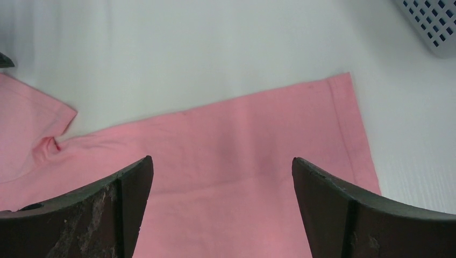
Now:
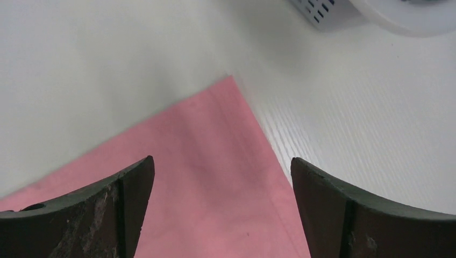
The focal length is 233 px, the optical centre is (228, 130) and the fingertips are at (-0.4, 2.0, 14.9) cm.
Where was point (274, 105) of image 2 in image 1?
[385, 109]
